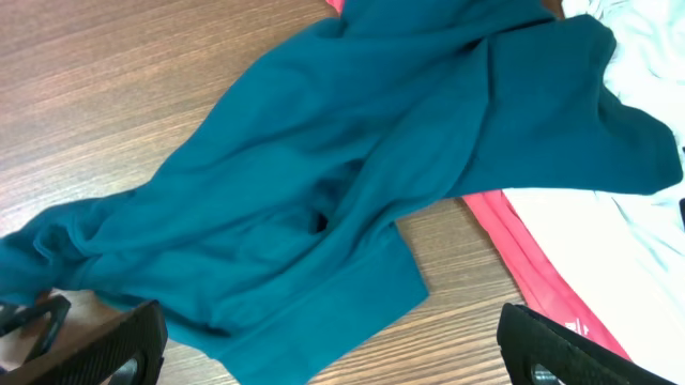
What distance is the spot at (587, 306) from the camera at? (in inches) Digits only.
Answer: 11.6
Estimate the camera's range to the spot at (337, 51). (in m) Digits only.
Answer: 0.325
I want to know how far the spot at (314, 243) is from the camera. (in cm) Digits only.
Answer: 32.1
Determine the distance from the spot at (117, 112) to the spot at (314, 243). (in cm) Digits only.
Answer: 26.3
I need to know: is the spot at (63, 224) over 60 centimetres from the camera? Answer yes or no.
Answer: no
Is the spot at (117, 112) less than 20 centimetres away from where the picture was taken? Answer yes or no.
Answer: no
